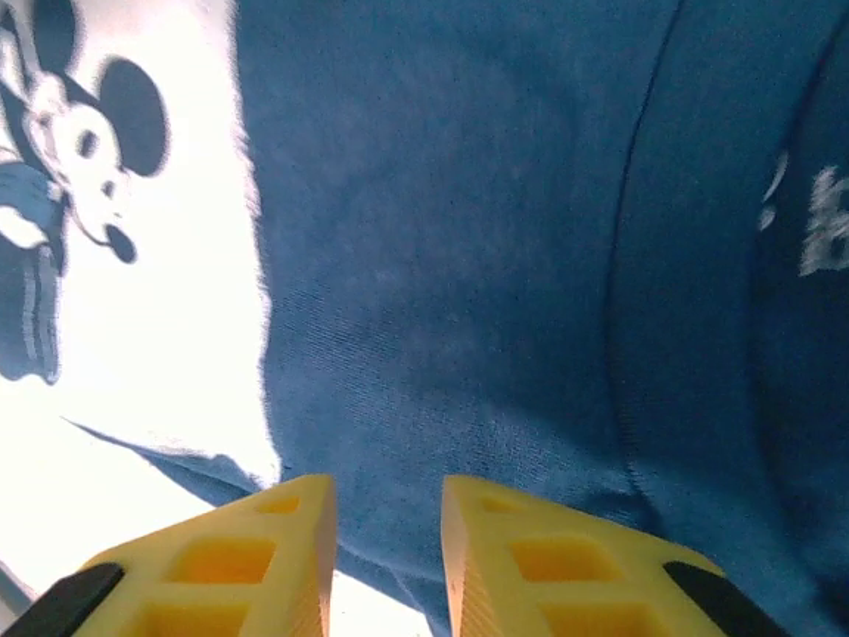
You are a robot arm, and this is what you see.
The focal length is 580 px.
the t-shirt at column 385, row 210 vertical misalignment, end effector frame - up 1.3 in
